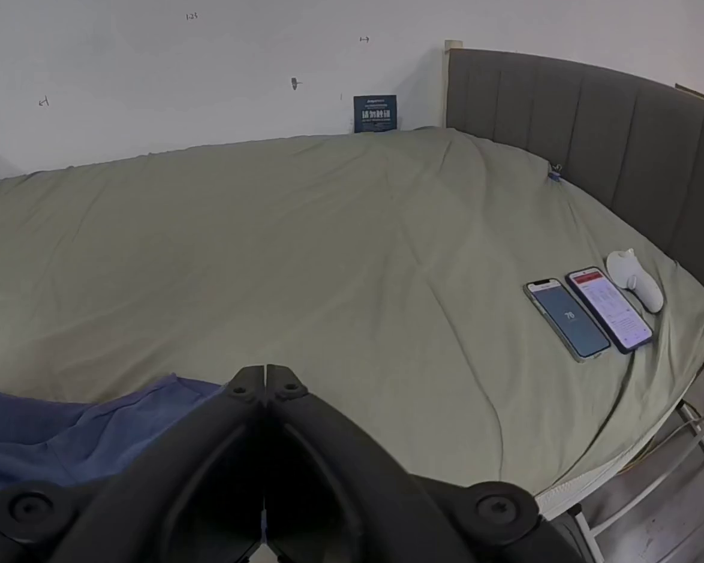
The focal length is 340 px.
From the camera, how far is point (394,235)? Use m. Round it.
Looks like 0.55 meters.

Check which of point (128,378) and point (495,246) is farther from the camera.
Probably point (495,246).

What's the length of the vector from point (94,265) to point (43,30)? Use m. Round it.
About 1.10 meters.

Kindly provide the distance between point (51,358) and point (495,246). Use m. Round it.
My estimate is 0.65 meters.

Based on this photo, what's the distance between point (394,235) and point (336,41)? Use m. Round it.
roughly 0.90 meters

